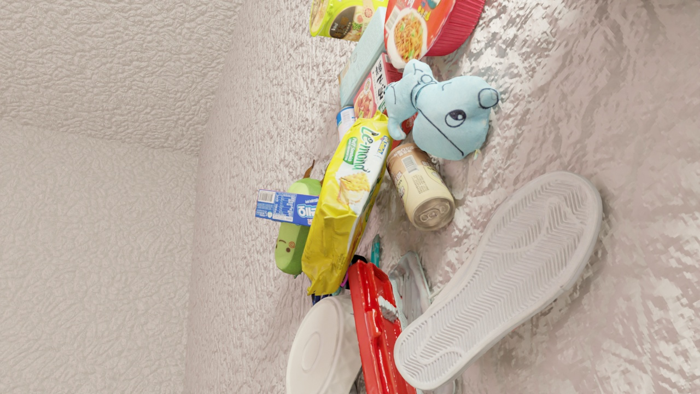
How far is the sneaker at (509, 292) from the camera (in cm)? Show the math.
Opposite edges: (586, 179), (422, 389)
Physical size parallel to the image plane ≈ 25.0 cm
Size in the image = √((586 − 422)² + (389 − 179)²) = 266 px
Focal length ≈ 500 px
Depth = focal length × physical size / size in the image = 500 × 25.0 / 266 = 47.0 cm
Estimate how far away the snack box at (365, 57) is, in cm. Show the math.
Opposite edges: (386, 9), (339, 91)
Physical size parallel to the image plane ≈ 15.9 cm
Size in the image = √((386 − 339)² + (91 − 9)²) = 95 px
Depth = focal length × physical size / size in the image = 500 × 15.9 / 95 = 83.7 cm
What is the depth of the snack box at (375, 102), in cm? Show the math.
Opposite edges: (384, 52), (406, 135)
Physical size parallel to the image plane ≈ 13.5 cm
Size in the image = √((406 − 384)² + (135 − 52)²) = 86 px
Depth = focal length × physical size / size in the image = 500 × 13.5 / 86 = 78.5 cm
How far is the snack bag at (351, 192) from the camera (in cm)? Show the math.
Opposite edges: (378, 111), (313, 295)
Physical size parallel to the image plane ≈ 26.8 cm
Size in the image = √((378 − 313)² + (295 − 111)²) = 195 px
Depth = focal length × physical size / size in the image = 500 × 26.8 / 195 = 68.7 cm
